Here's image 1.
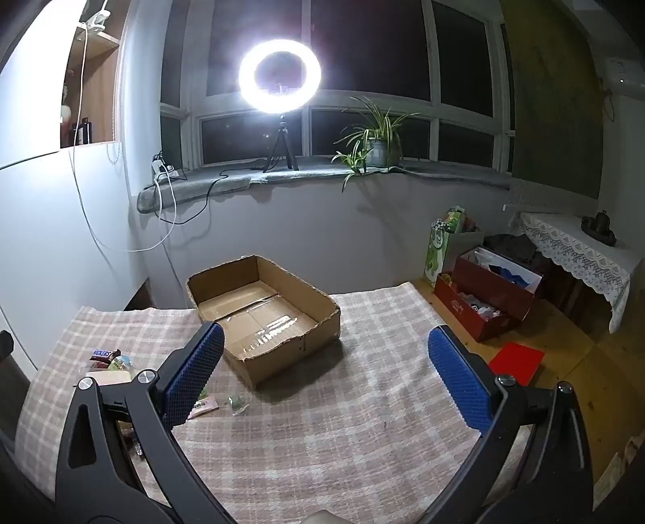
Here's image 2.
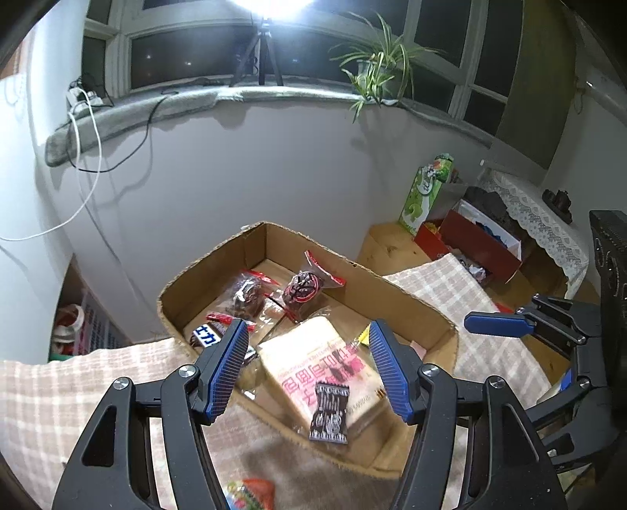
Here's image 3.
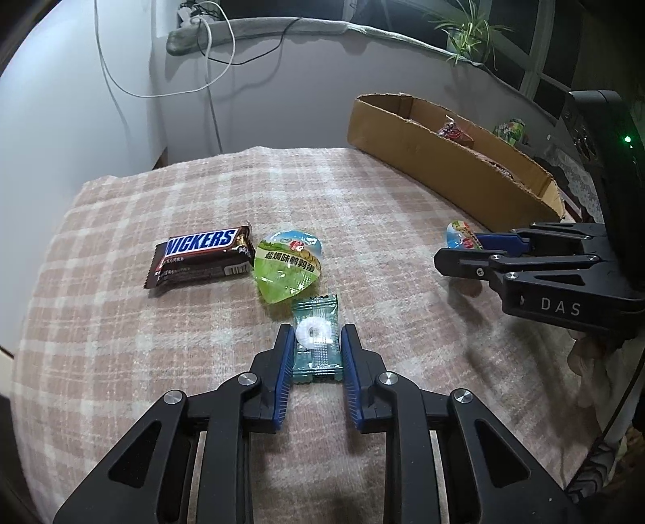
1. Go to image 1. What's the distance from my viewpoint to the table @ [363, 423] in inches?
around 9.0 inches
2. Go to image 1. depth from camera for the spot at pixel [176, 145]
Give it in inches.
around 43.8 inches
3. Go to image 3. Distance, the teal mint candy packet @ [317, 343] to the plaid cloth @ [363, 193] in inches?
around 5.6 inches
